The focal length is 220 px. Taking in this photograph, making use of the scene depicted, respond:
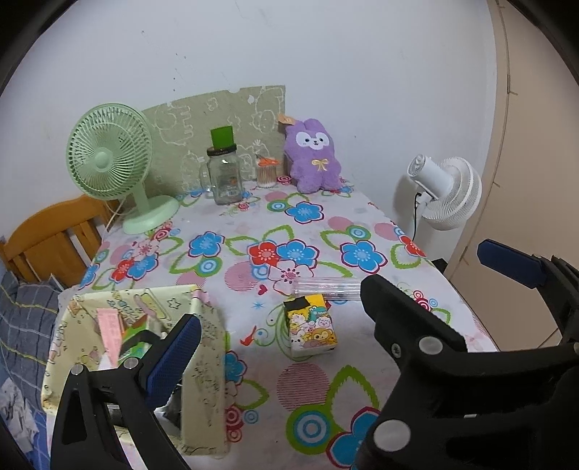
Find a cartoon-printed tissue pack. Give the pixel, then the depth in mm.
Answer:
(313,331), 239 mm

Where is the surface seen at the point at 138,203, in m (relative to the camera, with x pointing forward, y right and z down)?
(0.462, -0.393, -0.126)

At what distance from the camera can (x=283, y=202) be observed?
1.702ft

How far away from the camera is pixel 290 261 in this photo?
1.190 feet

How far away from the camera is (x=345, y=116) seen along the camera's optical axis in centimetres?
58.3

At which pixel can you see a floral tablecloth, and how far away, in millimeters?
(253, 362), 234 millimeters

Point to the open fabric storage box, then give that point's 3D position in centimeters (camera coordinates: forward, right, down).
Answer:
(203, 362), at (16.2, -7.5, 9.3)

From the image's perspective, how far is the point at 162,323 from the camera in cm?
21.3

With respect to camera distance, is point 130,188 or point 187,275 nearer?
point 187,275

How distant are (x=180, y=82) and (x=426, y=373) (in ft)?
2.244

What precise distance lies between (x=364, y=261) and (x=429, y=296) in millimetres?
122

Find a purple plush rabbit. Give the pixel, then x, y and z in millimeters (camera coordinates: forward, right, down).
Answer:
(313,159), at (524, 54, -233)

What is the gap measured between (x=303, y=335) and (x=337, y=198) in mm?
387

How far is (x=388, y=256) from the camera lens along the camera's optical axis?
36.5 cm

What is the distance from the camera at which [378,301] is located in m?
0.079

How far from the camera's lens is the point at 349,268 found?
34.6 cm

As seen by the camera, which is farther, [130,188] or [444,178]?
[444,178]

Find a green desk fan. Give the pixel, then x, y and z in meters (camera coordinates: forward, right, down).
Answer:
(112, 163), at (0.300, -0.346, -0.173)

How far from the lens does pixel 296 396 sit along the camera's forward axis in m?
0.202

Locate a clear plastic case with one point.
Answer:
[326, 287]

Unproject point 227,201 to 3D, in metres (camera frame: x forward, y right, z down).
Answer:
(0.518, -0.157, -0.124)

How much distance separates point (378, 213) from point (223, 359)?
42.8 centimetres

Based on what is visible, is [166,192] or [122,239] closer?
[122,239]
